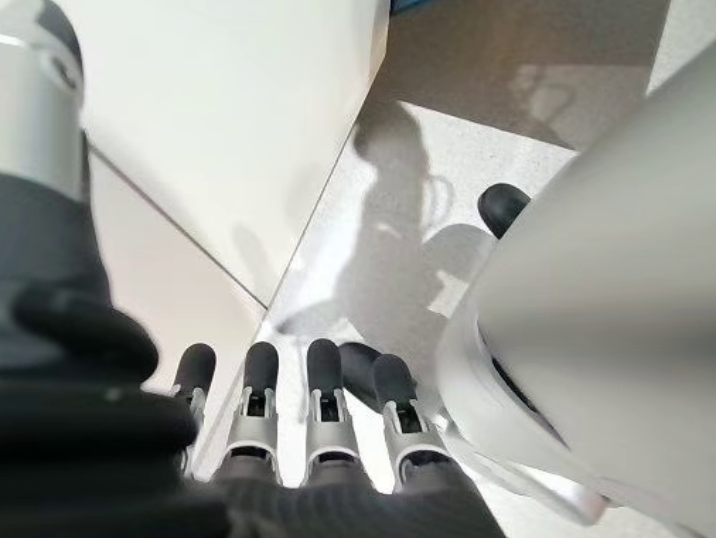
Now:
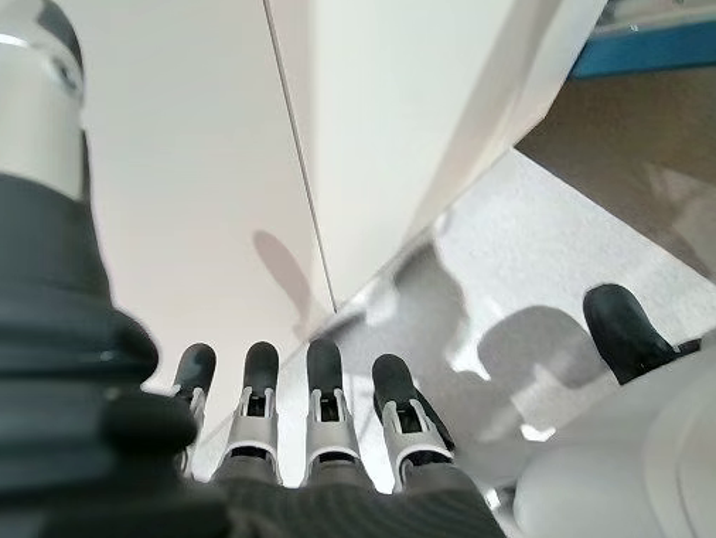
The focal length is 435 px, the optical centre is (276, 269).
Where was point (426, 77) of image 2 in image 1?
[253, 65]
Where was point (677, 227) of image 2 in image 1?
[532, 113]
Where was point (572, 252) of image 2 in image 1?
[454, 169]
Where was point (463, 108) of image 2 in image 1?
[305, 78]
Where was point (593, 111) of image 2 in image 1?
[427, 33]
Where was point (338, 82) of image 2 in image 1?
[160, 106]
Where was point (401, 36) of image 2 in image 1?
[205, 37]
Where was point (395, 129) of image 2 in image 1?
[246, 124]
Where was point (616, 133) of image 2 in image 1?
[453, 48]
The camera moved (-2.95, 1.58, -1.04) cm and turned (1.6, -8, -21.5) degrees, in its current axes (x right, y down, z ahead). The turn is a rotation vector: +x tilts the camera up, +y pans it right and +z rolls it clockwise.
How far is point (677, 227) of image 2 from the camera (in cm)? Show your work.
In image 1: (532, 113)
Lens distortion: too large to triangulate
Estimated depth ~ 59.9 cm
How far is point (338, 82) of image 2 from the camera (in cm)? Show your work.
In image 1: (160, 106)
Lens distortion: small
Without the rotation = (160, 106) rotated by (-1.6, 8, 21.5) degrees = (286, 103)
Disparity in x = 286 - 338 = -52 px
Pixels from centre = 286 - 276 = 10 px
Depth = (focal length * move right - pixels from centre * move ahead) / disparity = (435 * (-2.95) - 10 * (-1.04)) / (-52) = (-1283.25 - (-10.4)) / (-52) = -1272.85 / (-52) = 24.5 cm
